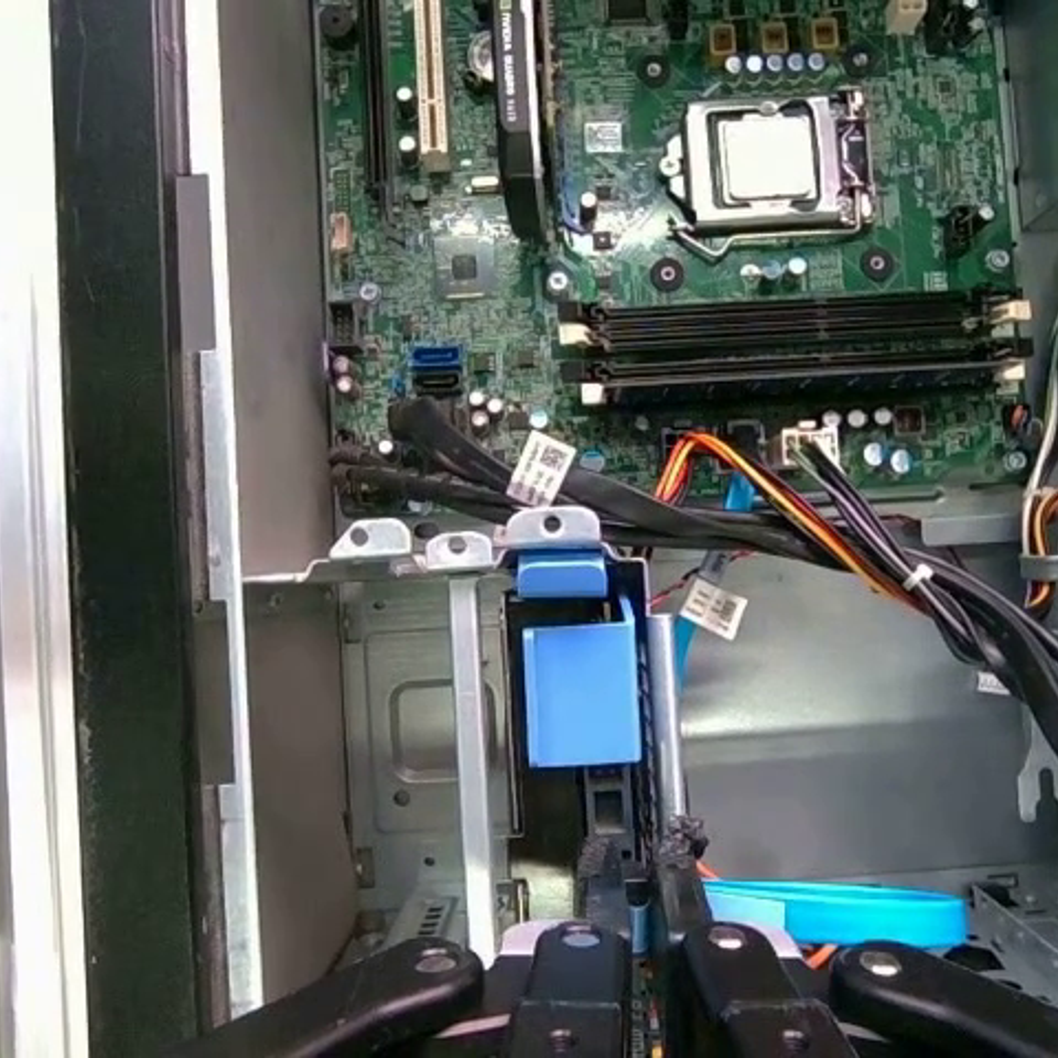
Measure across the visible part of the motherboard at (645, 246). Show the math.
True span ≈ 24.5 cm
Endpoints: (325, 246), (1012, 246)
Apparent span = 1012 - 325 = 687 px
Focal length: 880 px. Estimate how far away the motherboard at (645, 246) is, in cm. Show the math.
Distance = focal length * true span / apparent span = 880 * 24.5 / 687 = 31.4 cm
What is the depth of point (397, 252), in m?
0.307
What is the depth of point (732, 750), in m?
0.319
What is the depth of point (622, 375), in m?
0.293
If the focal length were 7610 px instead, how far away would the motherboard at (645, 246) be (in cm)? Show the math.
Distance = focal length * true span / apparent span = 7610 * 24.5 / 687 = 271.4 cm
